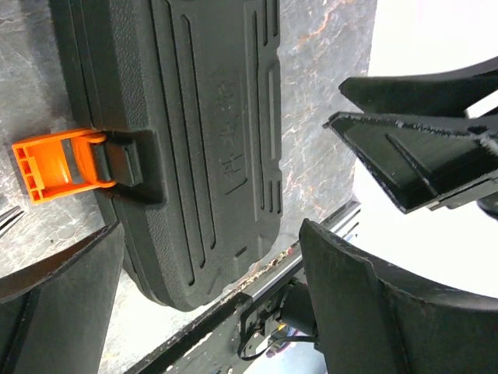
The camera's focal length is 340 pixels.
Q: Gripper to the right of the black case at (171, 68)?
A: yes
Q: Horizontally in the photo, is the path from the orange latch to the black case at (171, 68) to the right or to the left?
A: right
Q: On the screen, to get to the orange latch, which vertical direction does the black case at (171, 68) need to take?
A: down
